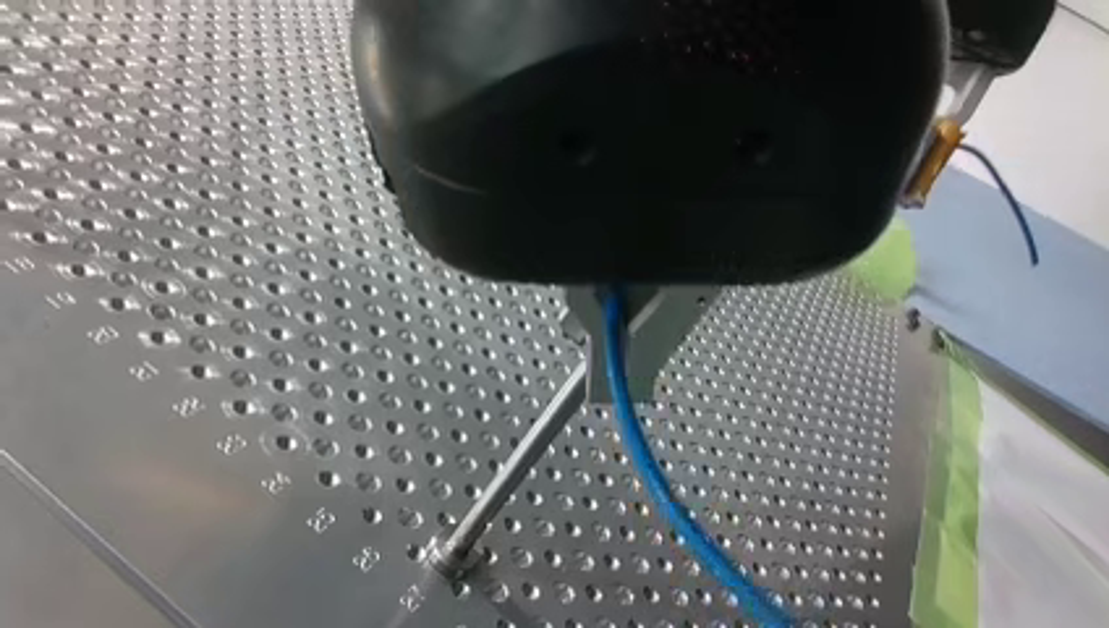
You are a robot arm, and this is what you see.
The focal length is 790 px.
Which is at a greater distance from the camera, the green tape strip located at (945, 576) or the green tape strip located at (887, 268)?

the green tape strip located at (887, 268)

